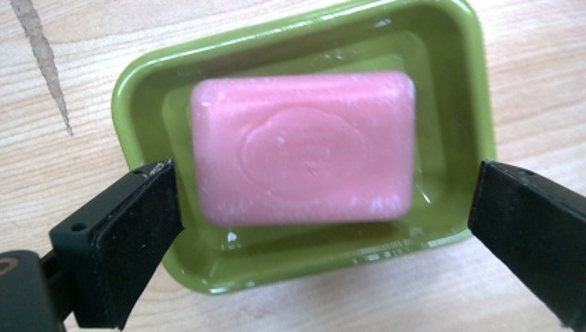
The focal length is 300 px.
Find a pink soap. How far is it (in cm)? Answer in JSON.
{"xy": [304, 147], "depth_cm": 9.8}
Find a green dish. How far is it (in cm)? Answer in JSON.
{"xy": [138, 104], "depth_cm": 10.5}
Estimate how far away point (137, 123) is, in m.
0.105
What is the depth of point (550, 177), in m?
0.147
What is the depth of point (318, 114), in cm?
9.6
